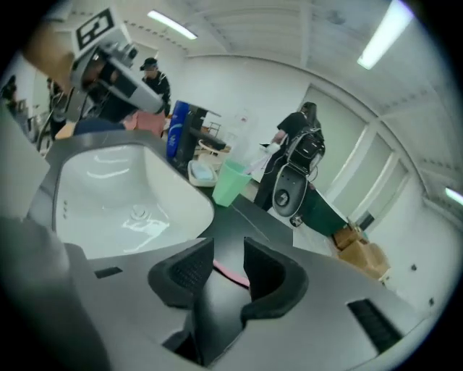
Guess the length of the green cup. Report lengths in m.
=> 0.108 metres
Not the length, the width: how wide is the green cup in m?
=> 0.057 metres
Next, the distance between the green cup near x=230, y=182 and the pink toothbrush near x=234, y=275. Report lengths in m.
=> 0.156 metres
Compute the depth of the pink toothbrush in camera coordinates. Report lengths in m.
=> 0.126 metres
